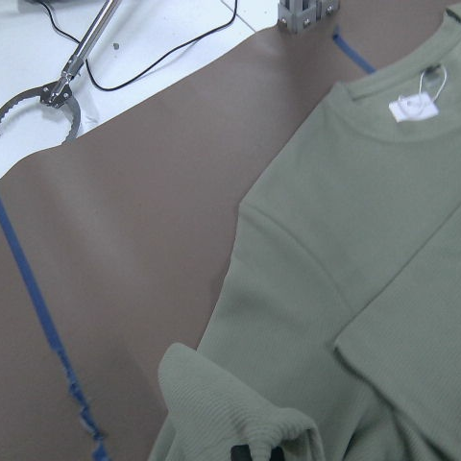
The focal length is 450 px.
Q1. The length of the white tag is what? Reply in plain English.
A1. Approximately 4.2 cm.

